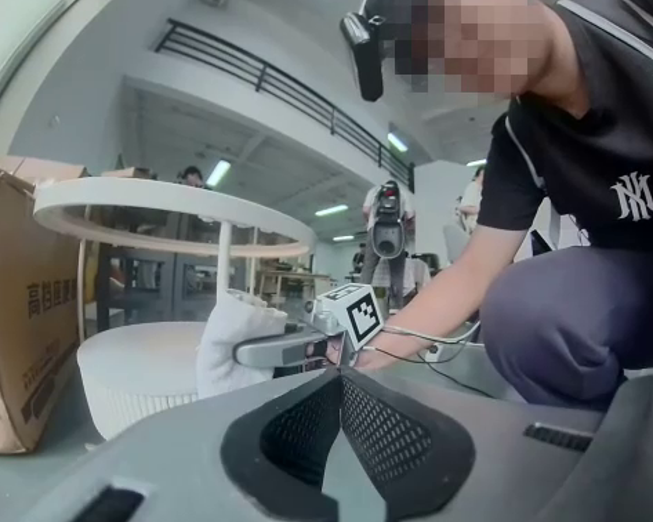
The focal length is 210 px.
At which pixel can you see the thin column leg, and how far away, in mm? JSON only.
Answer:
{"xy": [224, 267], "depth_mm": 217}

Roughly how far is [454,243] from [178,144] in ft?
15.874

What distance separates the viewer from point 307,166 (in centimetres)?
426.3

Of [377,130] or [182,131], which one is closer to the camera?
[182,131]

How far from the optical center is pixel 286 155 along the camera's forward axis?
386.6 cm

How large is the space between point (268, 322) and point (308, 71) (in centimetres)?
506.2

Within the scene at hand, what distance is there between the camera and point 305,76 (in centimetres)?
332.3

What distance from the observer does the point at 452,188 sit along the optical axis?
16.476 feet

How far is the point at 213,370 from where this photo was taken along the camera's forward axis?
0.188m

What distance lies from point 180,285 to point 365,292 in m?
1.146

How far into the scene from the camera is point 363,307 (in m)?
0.275

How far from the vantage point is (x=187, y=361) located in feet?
1.107

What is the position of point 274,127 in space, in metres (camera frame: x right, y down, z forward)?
(-0.785, -1.985, 2.737)

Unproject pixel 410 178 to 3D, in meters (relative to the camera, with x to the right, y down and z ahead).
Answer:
(2.653, -2.611, 6.036)

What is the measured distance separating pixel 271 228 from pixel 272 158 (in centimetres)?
439.5

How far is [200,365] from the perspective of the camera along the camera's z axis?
185 millimetres

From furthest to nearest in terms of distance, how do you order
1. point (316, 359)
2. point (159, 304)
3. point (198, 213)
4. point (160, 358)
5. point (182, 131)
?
point (182, 131) → point (159, 304) → point (160, 358) → point (316, 359) → point (198, 213)
